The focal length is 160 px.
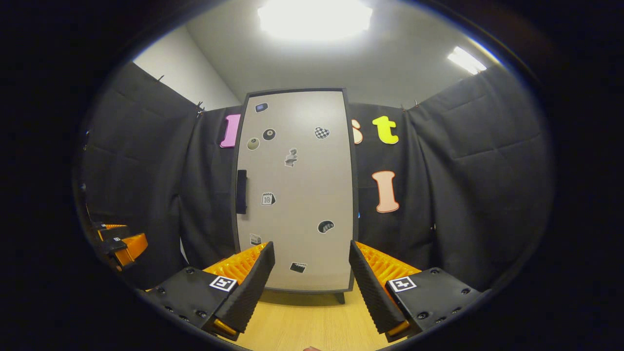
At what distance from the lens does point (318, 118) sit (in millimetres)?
469

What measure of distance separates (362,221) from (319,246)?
2.232 feet

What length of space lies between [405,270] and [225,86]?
313.7 centimetres

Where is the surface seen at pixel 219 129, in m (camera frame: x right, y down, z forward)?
(-0.758, -0.457, 1.035)

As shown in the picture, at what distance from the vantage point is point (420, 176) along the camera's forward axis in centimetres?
84.0

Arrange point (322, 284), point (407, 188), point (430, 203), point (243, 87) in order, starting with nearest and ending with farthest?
point (322, 284) → point (430, 203) → point (407, 188) → point (243, 87)

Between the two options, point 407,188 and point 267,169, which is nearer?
point 267,169

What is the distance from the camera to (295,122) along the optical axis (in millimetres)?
472

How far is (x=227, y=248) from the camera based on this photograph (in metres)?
0.772

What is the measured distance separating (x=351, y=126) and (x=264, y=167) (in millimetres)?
305

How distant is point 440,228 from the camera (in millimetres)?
629

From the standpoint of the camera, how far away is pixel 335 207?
16.83 inches

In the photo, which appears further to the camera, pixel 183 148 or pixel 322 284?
pixel 183 148

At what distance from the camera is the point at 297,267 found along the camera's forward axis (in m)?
0.417

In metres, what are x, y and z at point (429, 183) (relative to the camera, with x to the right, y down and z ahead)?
(0.721, 0.027, 0.772)

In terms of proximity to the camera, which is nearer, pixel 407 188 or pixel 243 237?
pixel 243 237

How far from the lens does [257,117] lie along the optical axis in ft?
1.588

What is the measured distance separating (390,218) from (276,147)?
924 millimetres

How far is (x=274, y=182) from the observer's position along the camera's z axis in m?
0.447

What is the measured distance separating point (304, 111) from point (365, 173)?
679 mm

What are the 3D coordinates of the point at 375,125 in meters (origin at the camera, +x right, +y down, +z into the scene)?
(0.461, -0.449, 1.020)

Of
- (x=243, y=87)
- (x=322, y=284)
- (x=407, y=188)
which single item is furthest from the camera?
(x=243, y=87)

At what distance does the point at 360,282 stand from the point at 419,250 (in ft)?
3.244
